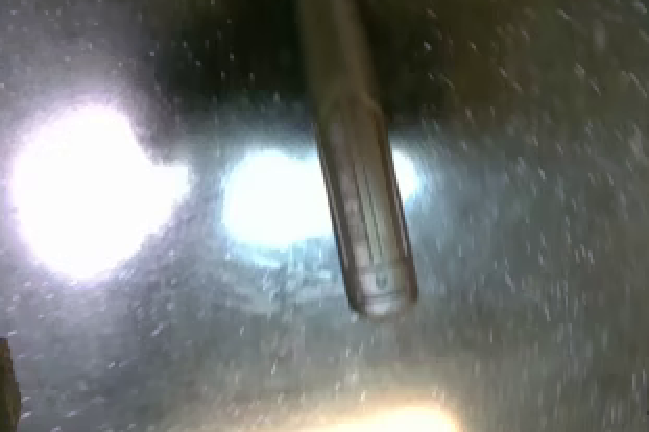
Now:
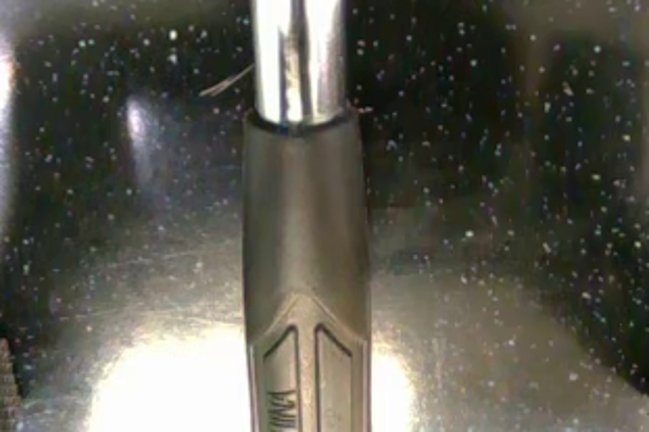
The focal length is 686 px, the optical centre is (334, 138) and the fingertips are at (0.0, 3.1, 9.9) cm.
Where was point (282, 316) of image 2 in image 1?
[333, 95]
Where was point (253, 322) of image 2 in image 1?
[317, 108]
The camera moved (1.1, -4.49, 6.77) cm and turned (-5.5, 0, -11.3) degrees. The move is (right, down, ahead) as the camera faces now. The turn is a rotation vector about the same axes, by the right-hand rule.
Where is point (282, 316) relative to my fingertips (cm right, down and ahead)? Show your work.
Same point in image 1: (333, 95)
Lens distortion: small
Corrected for the turn = (333, 95) rotated by (5.5, 0, 11.3) degrees = (348, 29)
Disparity in y = 29 - 316 = -287 px
Pixels from centre = 29 - 138 = -109 px
Depth = (focal length * move down - pixels from centre * move ahead) / disparity = (686 * (-4.49) - (-109) * 6.77) / (-287) = (-3080.14 - (-737.93)) / (-287) = -2342.21 / (-287) = 8.2 cm
Right of the camera = (x - centre x) * depth / focal length = (282 - 334) * 8.2 / 686 = -0.6 cm
Down from the camera = (y - centre y) * depth / focal length = (316 - 138) * 8.2 / 686 = 2.1 cm
From the fingertips = (right, down, depth) - fingertips = (-0.6, 2.1, 8.2) - (0.0, 3.1, 9.9) = (-0.6, -1.0, -1.7) cm
Between the fingers? maybe
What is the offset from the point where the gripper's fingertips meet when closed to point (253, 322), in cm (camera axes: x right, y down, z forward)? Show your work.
Same point in image 1: (317, 108)
Lens distortion: small
Corrected for the turn = (317, 108) rotated by (5.5, 0, 11.3) degrees = (330, 39)
Disparity in y = 39 - 322 = -283 px
Pixels from centre = 39 - 138 = -99 px
Depth = (focal length * move down - pixels from centre * move ahead) / disparity = (686 * (-4.49) - (-99) * 6.77) / (-283) = (-3080.14 - (-670.23)) / (-283) = -2409.91 / (-283) = 8.5 cm
Right of the camera = (x - centre x) * depth / focal length = (253 - 334) * 8.5 / 686 = -1.0 cm
Down from the camera = (y - centre y) * depth / focal length = (322 - 138) * 8.5 / 686 = 2.3 cm
From the fingertips = (right, down, depth) - fingertips = (-1.0, 2.3, 8.5) - (0.0, 3.1, 9.9) = (-1.0, -0.8, -1.4) cm
Between the fingers? maybe
